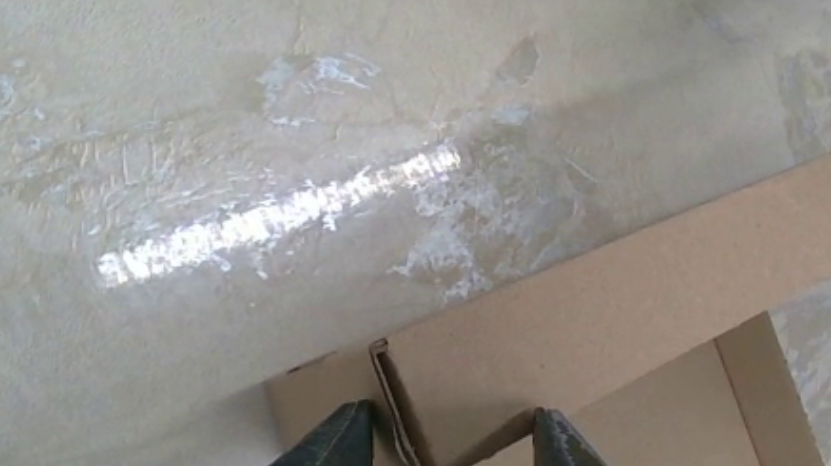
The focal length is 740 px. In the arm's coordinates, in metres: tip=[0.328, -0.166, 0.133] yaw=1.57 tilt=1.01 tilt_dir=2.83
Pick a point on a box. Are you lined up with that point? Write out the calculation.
Box: at (641, 337)
Going straight down, the gripper lands at: (450, 419)
Offset right in the image ≈ 0.039 m
Offset up in the image ≈ 0.017 m
Image right, in the arm's axes = (cos(yaw), sin(yaw)) = (cos(1.57), sin(1.57)) = (0.001, 1.000)
Image up, in the arm's axes = (-sin(yaw), cos(yaw)) = (-1.000, 0.001)
Move = offset right × image right + offset up × image up = 0.039 × (0.001, 1.000) + 0.017 × (-1.000, 0.001) = (-0.017, 0.039) m
Target = tip + move = (0.328, -0.166) + (-0.017, 0.039) = (0.311, -0.127) m
Length of the move = √((-0.017)² + 0.039²) = 0.043 m
Lined up (within 0.02 m)? 0.043 ≥ 0.02, so no
